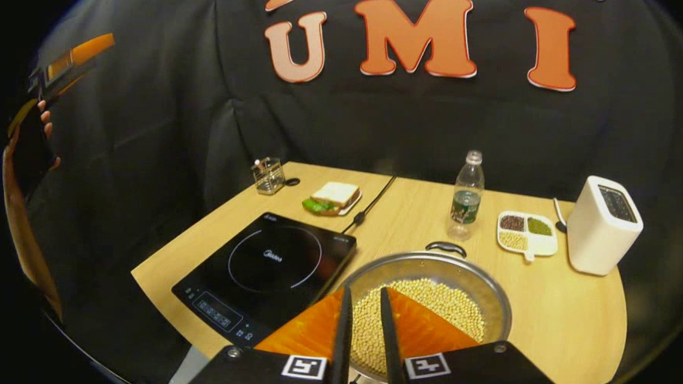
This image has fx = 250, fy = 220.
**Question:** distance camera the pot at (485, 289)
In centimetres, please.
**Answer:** About 36.2 cm.

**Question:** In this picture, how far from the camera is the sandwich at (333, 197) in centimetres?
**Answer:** About 72.5 cm.

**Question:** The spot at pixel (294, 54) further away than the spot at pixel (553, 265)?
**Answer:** Yes.

